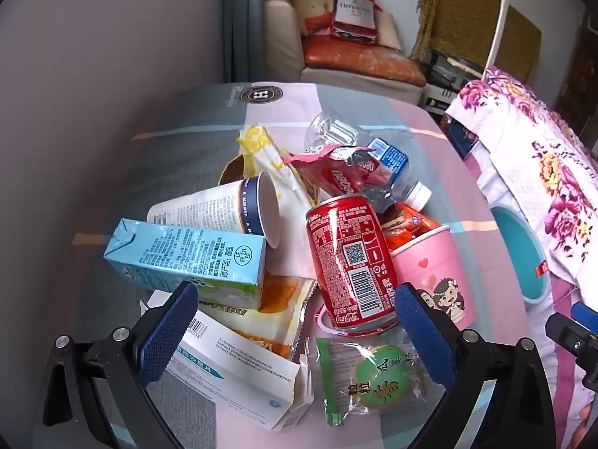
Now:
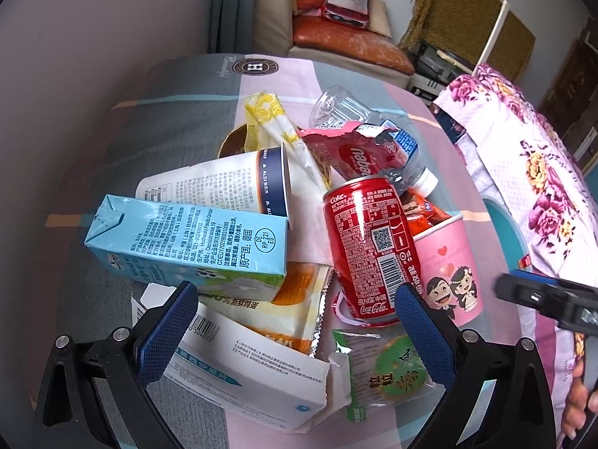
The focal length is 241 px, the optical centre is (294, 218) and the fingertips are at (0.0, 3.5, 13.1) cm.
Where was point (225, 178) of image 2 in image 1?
[214, 205]
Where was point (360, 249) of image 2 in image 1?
[332, 263]
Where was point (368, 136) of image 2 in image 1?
[338, 159]
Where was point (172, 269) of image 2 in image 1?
[172, 279]
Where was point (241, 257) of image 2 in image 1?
[222, 268]
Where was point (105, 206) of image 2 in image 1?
[120, 227]
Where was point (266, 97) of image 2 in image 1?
[254, 130]
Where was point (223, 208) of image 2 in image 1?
[212, 229]
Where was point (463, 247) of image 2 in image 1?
[447, 258]
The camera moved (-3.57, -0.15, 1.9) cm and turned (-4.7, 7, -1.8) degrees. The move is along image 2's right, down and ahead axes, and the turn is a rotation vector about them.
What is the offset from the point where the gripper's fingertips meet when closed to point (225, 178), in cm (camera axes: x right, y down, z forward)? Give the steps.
Same point in image 1: (214, 205)
Lens distortion: small
Corrected for the turn = (214, 205) rotated by (4.7, -7, 1.8) degrees = (180, 181)
Disparity in x = 180 − 225 = -45 px
Pixels from centre = 180 − 294 = -114 px
Depth = (focal length × move right − pixels from centre × move ahead) ÷ disparity = (241 × (-3.57) − (-114) × 1.9) ÷ (-45) = (-860.37 − (-216.6)) ÷ (-45) = -643.77 ÷ (-45) = 14.3 cm
Right of the camera ≈ -4.2 cm
Down from the camera ≈ -2.5 cm
From the fingertips = (right, down, depth) − fingertips = (-4.2, -2.5, 14.3) − (0.0, 3.5, 13.1) = (-4.2, -6.0, 1.2) cm
Between the fingers? no
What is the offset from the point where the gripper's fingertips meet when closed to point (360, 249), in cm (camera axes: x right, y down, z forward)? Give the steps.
Same point in image 1: (332, 263)
Lens distortion: small
Corrected for the turn = (332, 263) rotated by (4.7, -7, 1.8) degrees = (301, 243)
Disparity in x = 301 − 360 = -59 px
Pixels from centre = 301 − 294 = 7 px
Depth = (focal length × move right − pixels from centre × move ahead) ÷ disparity = (241 × (-3.57) − 7 × 1.9) ÷ (-59) = (-860.37 − 13.3) ÷ (-59) = -873.67 ÷ (-59) = 14.8 cm
Right of the camera ≈ 4.2 cm
Down from the camera ≈ 2.0 cm
From the fingertips = (right, down, depth) − fingertips = (4.2, 2.0, 14.8) − (0.0, 3.5, 13.1) = (4.2, -1.5, 1.7) cm
Between the fingers? no
